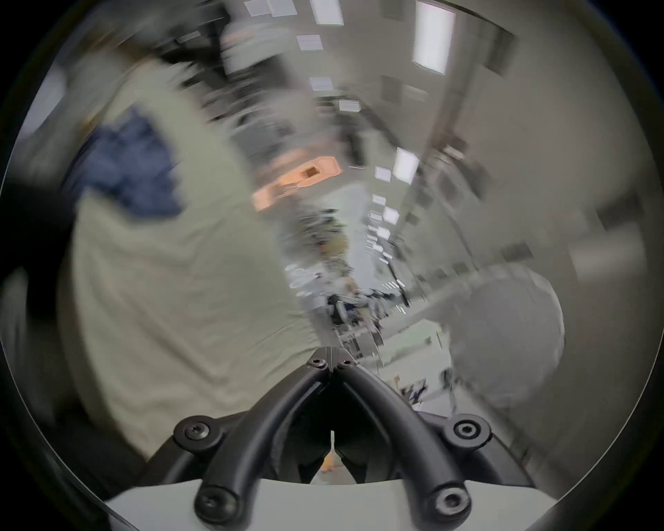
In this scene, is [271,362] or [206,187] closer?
[206,187]

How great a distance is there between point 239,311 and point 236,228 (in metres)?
0.258

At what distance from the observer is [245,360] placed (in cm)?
44.9

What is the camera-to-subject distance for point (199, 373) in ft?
0.951

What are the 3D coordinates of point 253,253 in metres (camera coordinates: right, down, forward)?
(-0.274, -0.041, 0.648)

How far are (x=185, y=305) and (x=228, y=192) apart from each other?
0.398m

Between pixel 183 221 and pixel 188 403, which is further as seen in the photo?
pixel 183 221

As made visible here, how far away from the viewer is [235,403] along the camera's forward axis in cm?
35.3

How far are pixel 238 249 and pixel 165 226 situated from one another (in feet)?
0.893

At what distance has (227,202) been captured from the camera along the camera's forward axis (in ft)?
1.774

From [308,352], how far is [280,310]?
326mm

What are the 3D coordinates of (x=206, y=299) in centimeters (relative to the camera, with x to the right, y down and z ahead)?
(-28.2, 7.5, 38.0)

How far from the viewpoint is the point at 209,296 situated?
1.280 feet

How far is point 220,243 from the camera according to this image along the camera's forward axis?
1.556ft

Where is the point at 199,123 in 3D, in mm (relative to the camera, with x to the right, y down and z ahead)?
(-410, -439, 404)

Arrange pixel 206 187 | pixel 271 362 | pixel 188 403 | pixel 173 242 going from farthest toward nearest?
pixel 271 362, pixel 206 187, pixel 173 242, pixel 188 403

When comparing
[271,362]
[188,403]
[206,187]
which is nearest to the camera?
[188,403]

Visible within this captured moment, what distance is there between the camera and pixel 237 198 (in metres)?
0.604

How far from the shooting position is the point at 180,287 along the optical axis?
0.308m

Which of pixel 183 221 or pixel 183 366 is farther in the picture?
pixel 183 221

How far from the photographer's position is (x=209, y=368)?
12.63 inches

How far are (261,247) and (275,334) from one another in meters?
0.330

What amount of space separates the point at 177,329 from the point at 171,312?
33 millimetres
